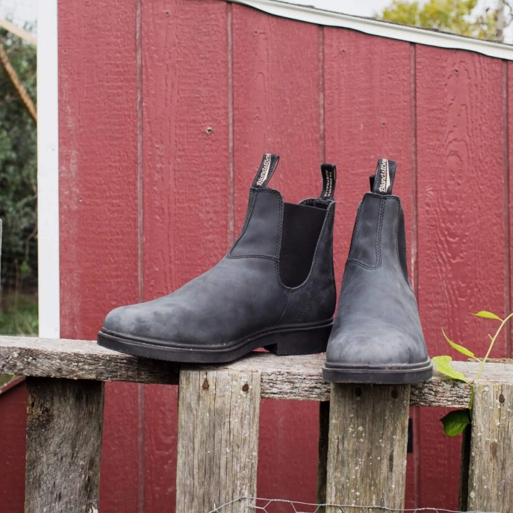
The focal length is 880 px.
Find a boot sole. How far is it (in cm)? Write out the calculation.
Location: (227, 351)
Opposite edges: (98, 343), (328, 337)
Size in pixels = √((328 - 98)² + (343 - 337)²) = 230 px
Physical size ≈ 26.0 cm
Depth = focal length · physical size / size in pixels = 880 · 26.0 / 230 = 99.5 cm
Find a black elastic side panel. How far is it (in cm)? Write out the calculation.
Location: (299, 242)
Opposite edges: (291, 286), (306, 205)
Size in pixels = √((306 - 291)² + (286 - 205)²) = 82 px
Physical size ≈ 10.1 cm
Depth = focal length · physical size / size in pixels = 880 · 10.1 / 82 = 108.4 cm
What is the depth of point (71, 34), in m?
1.439
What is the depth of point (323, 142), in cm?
144.7
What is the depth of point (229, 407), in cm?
95.1
